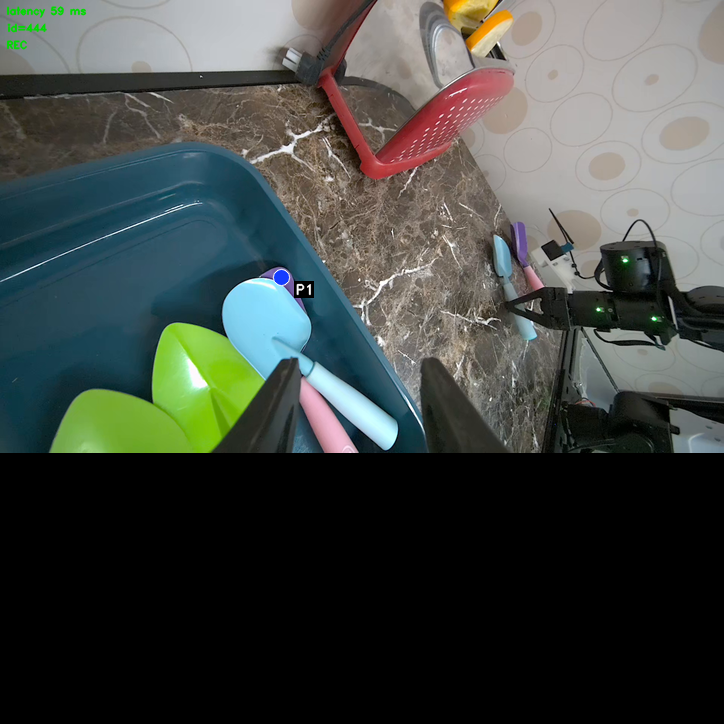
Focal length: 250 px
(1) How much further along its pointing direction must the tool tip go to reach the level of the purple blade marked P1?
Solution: Approx. 5.7 in.
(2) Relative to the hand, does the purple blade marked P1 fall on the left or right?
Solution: Left.
